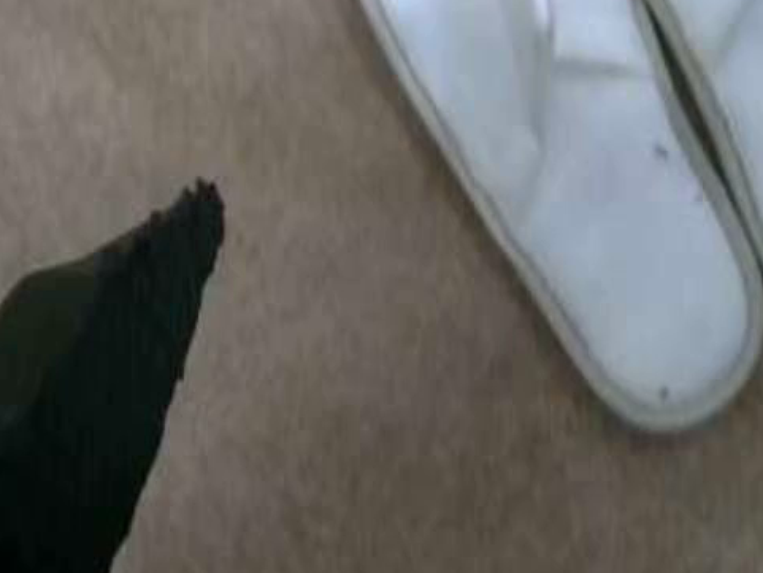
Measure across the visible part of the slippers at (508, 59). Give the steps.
Physical span ≈ 10.1 cm
Opposite edges: (410, 101), (637, 5)
Span in the image = √((637 − 410)² + (101 − 5)²) = 246 px
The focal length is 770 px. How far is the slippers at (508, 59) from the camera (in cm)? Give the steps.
Distance from the camera = focal length × physical span / span in the image = 770 × 10.1 / 246 = 31.6 cm
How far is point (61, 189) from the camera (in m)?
0.339
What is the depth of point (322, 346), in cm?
34.4
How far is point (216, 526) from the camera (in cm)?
35.0
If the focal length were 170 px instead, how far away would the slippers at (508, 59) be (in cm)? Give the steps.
Distance from the camera = focal length × physical span / span in the image = 170 × 10.1 / 246 = 7.0 cm
